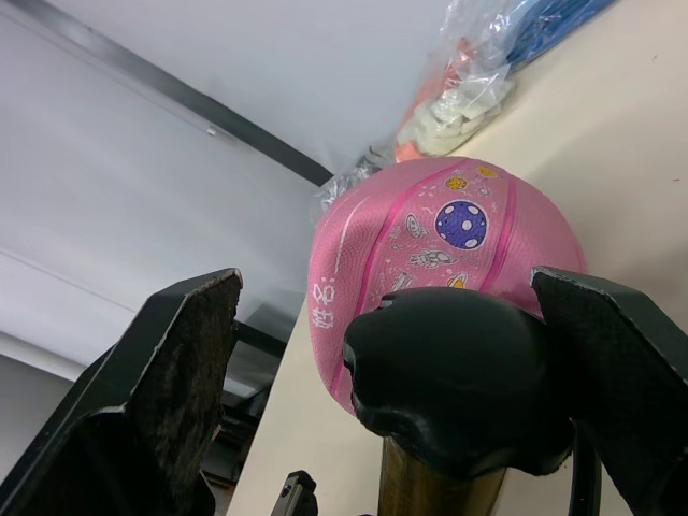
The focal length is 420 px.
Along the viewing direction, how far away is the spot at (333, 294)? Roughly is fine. 26 cm.
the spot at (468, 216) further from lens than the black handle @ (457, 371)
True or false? True.
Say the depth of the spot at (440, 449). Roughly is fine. 6 cm.
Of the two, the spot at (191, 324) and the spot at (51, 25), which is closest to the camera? The spot at (191, 324).
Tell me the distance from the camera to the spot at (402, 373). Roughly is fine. 7 cm.
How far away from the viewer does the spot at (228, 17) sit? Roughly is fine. 81 cm.
